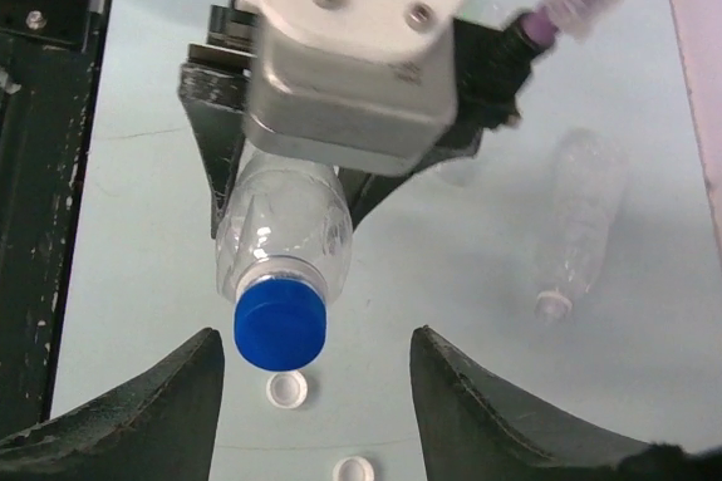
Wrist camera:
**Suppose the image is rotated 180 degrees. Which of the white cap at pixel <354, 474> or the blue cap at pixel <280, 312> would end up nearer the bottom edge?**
the blue cap

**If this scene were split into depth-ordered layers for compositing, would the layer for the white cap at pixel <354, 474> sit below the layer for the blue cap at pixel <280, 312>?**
yes

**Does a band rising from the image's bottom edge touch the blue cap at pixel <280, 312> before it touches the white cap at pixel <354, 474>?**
no

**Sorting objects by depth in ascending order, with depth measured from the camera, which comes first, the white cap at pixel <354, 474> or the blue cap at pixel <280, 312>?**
the blue cap

